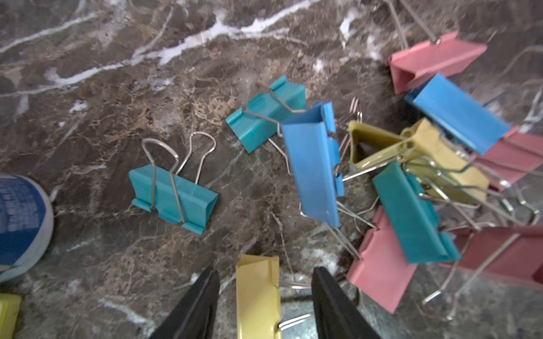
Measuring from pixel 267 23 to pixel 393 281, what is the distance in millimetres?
187

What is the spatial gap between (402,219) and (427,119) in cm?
6.5

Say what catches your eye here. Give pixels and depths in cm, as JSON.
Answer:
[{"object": "yellow clip", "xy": [258, 296], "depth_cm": 11.2}]

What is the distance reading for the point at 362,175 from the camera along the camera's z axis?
0.443ft

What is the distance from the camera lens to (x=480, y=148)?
0.116m

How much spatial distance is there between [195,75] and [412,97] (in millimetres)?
151

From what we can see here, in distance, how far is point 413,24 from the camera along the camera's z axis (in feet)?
0.480

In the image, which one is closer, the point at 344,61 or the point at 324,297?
the point at 324,297

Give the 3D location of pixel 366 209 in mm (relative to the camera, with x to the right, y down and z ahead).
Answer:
(71, 27, 132)

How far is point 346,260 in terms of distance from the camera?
12.9cm

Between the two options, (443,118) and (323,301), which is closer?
(323,301)

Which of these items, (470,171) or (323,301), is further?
(470,171)

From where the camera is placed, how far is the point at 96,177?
0.444 feet

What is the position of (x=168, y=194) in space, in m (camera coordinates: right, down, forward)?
(-0.058, 0.015, 0.115)

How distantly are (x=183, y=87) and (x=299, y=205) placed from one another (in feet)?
0.384

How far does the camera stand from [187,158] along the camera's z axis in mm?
134

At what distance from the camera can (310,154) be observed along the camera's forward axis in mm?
82

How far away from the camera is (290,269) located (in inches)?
5.05
